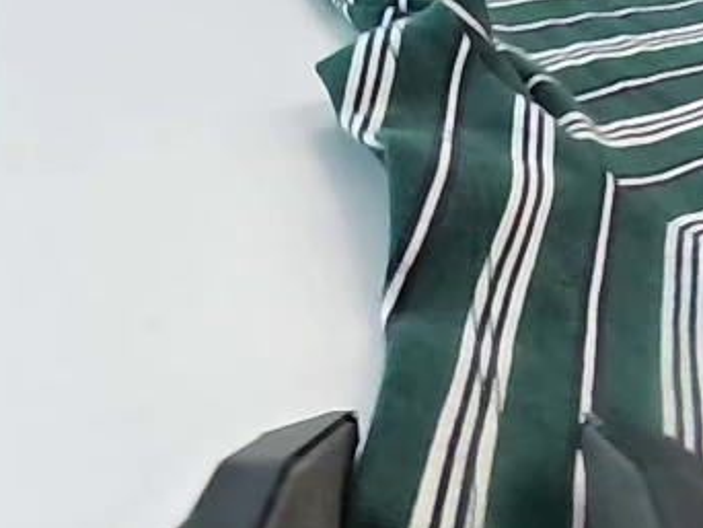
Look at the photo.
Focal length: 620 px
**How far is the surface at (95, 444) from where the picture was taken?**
The depth is 103 mm.

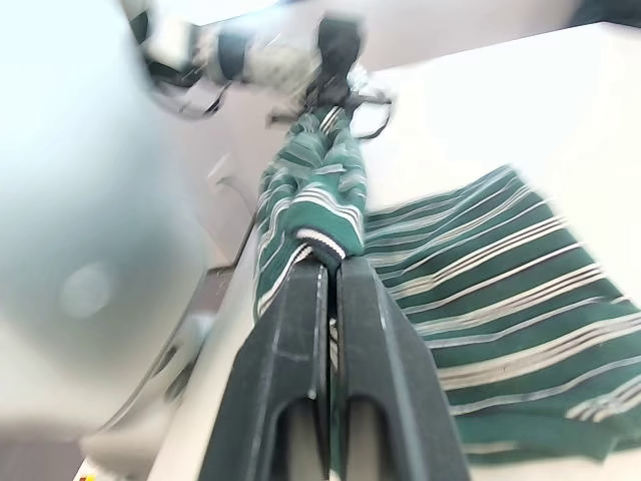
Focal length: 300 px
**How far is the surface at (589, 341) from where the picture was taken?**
The depth is 165 mm.

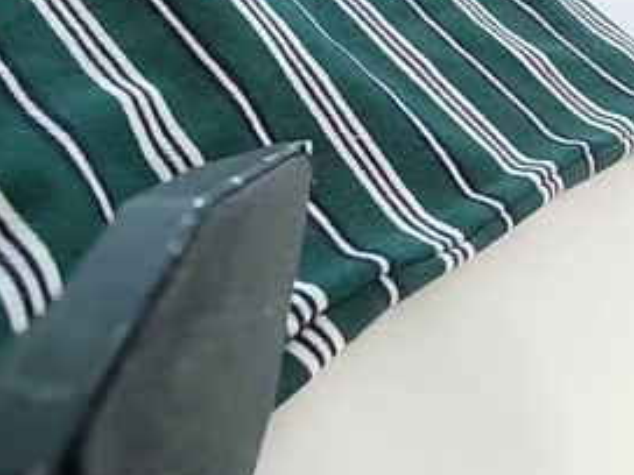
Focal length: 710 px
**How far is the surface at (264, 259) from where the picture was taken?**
The depth is 89 mm.

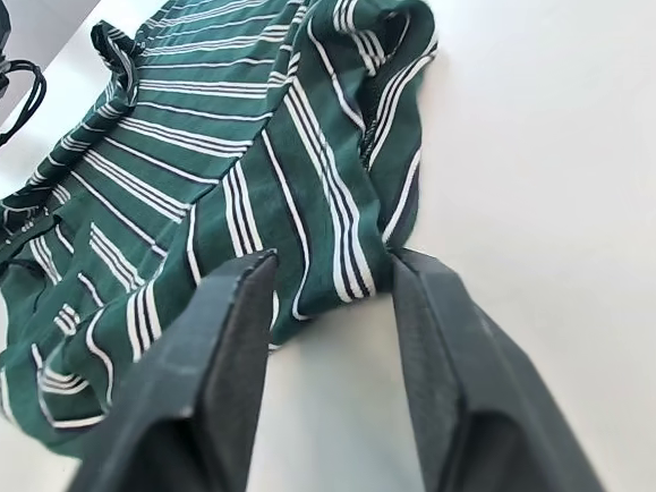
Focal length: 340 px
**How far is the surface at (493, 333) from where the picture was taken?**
The depth is 62 mm.

